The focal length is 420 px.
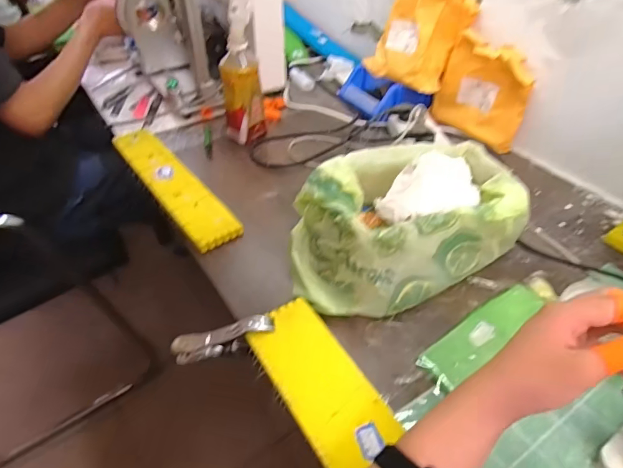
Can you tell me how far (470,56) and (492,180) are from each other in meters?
0.289

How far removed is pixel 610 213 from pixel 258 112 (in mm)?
599

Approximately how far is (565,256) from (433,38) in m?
0.441

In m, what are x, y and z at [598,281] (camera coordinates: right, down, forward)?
(0.372, 0.062, 0.541)

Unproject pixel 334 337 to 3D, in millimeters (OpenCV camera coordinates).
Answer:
(26, 117, 480)

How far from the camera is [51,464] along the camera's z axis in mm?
1053

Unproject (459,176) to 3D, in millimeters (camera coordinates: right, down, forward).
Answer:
(200, -78, 568)

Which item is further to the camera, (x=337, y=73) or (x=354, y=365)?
(x=337, y=73)

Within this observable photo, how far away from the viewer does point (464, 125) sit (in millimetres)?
809

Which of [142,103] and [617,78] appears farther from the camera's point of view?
[142,103]

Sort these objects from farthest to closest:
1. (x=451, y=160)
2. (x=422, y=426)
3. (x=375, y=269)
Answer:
(x=451, y=160) > (x=375, y=269) > (x=422, y=426)

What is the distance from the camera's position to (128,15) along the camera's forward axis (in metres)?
0.879

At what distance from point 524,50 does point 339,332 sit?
0.552m

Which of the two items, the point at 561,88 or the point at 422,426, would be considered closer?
the point at 422,426

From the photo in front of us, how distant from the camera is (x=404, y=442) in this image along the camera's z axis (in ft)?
1.105

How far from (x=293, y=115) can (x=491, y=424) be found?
2.298 ft

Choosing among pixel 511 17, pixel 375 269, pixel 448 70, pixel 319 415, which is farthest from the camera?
pixel 448 70

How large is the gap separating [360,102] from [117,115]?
494 millimetres

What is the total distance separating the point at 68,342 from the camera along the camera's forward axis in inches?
57.96

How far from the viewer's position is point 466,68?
2.455 ft

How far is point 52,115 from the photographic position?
2.647 feet

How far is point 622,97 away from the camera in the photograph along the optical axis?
60.0 centimetres

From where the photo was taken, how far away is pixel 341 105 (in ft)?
2.972
